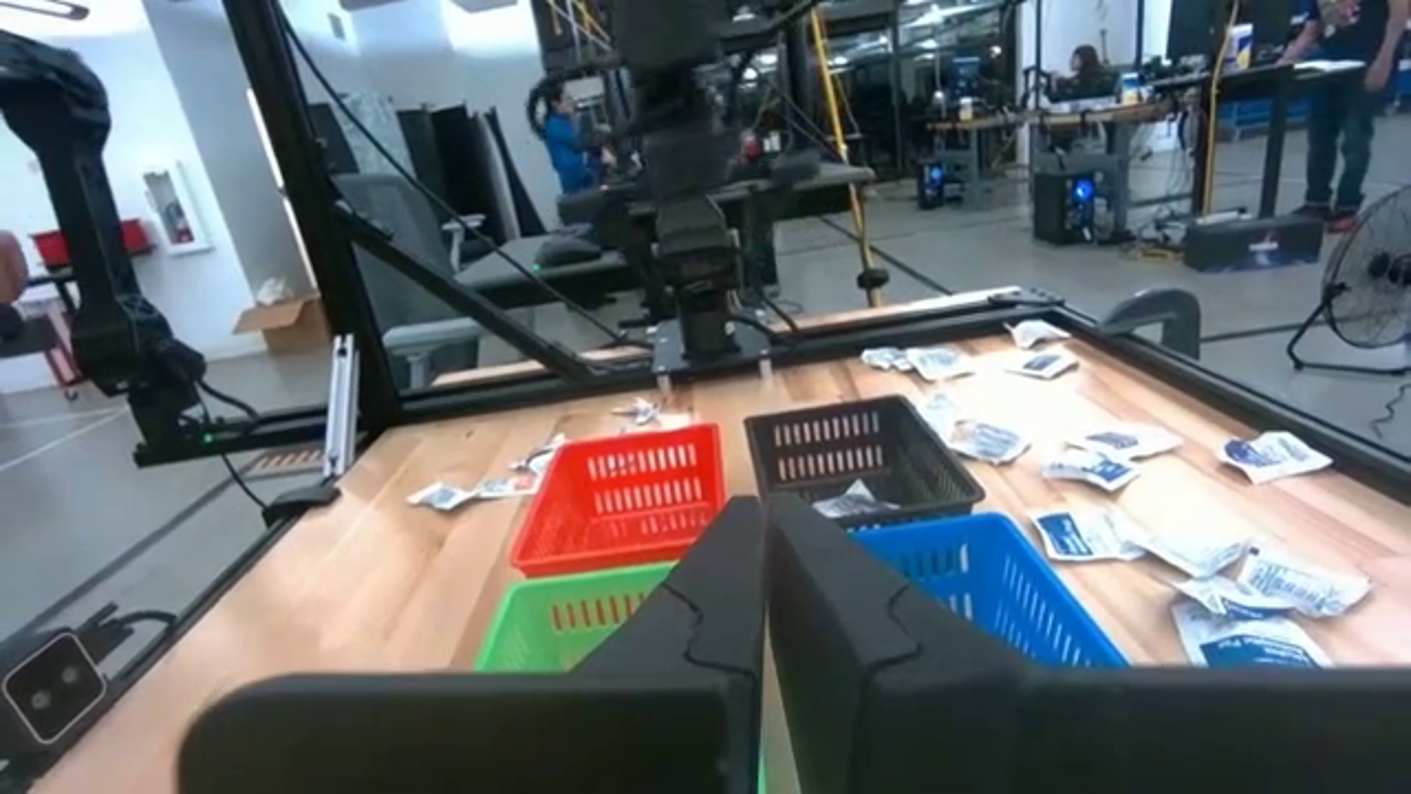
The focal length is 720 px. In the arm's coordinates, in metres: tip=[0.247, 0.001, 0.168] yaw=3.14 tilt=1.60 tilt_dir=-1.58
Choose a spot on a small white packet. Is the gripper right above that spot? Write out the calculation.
Small white packet: at (1226, 642)
Going straight down, the gripper lands: below the picture
Offset right in the picture ≈ 0.196 m
Offset up in the picture ≈ 0.162 m
Picture right, in the arm's axes = (cos(yaw), sin(yaw)) = (cos(3.14), sin(3.14)) = (-1.000, 0.002)
Picture up, in the arm's axes = (-sin(yaw), cos(yaw)) = (-0.002, -1.000)
Move = offset right × picture right + offset up × picture up = 0.196 × (-1.000, 0.002) + 0.162 × (-0.002, -1.000) = (-0.196, -0.162) m
Goal = tip + move = (0.247, 0.001) + (-0.196, -0.162) = (0.051, -0.161) m
Distance to move = √((-0.196)² + (-0.162)²) = 0.254 m
Lined up (within 0.02 m)? 0.254 ≥ 0.02, so no
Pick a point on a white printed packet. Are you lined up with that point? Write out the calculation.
White printed packet: at (1326, 592)
Going straight down, the gripper lands: below the picture
Offset right in the picture ≈ 0.259 m
Offset up in the picture ≈ 0.187 m
Picture right, in the arm's axes = (cos(yaw), sin(yaw)) = (cos(3.14), sin(3.14)) = (-1.000, 0.002)
Picture up, in the arm's axes = (-sin(yaw), cos(yaw)) = (-0.002, -1.000)
Move = offset right × picture right + offset up × picture up = 0.259 × (-1.000, 0.002) + 0.187 × (-0.002, -1.000) = (-0.259, -0.186) m
Goal = tip + move = (0.247, 0.001) + (-0.259, -0.186) = (-0.012, -0.185) m
Distance to move = √((-0.259)² + (-0.186)²) = 0.319 m
Lined up (within 0.02 m)? 0.319 ≥ 0.02, so no
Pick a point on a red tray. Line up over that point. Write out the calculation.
Red tray: at (629, 499)
Going straight down, the gripper lands: below the picture
Offset right in the picture ≈ -0.088 m
Offset up in the picture ≈ 0.355 m
Picture right, in the arm's axes = (cos(yaw), sin(yaw)) = (cos(3.14), sin(3.14)) = (-1.000, 0.002)
Picture up, in the arm's axes = (-sin(yaw), cos(yaw)) = (-0.002, -1.000)
Move = offset right × picture right + offset up × picture up = -0.088 × (-1.000, 0.002) + 0.355 × (-0.002, -1.000) = (0.087, -0.355) m
Goal = tip + move = (0.247, 0.001) + (0.087, -0.355) = (0.334, -0.354) m
Distance to move = √(0.087² + (-0.355)²) = 0.366 m
Lined up already (within 0.02 m)? 0.366 ≥ 0.02, so no
